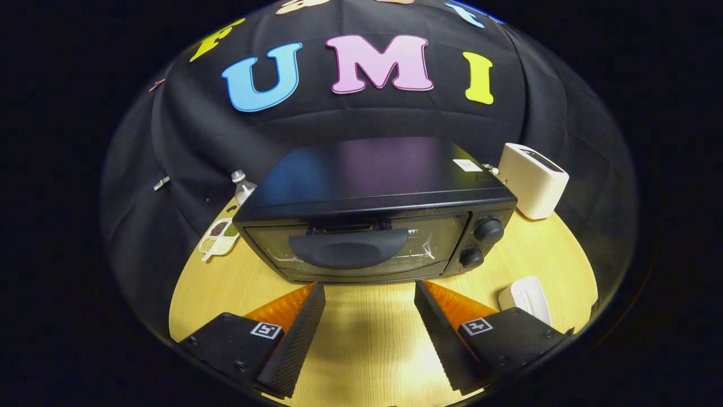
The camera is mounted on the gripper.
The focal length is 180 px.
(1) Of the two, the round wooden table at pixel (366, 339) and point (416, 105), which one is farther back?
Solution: Point (416, 105).
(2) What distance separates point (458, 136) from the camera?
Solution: 644 mm.
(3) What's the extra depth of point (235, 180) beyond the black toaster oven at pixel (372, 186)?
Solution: 155 mm.
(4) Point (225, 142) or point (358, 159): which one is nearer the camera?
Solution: Point (358, 159).
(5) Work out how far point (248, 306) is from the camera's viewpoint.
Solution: 244 mm.
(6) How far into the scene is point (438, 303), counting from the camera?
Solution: 102 mm.
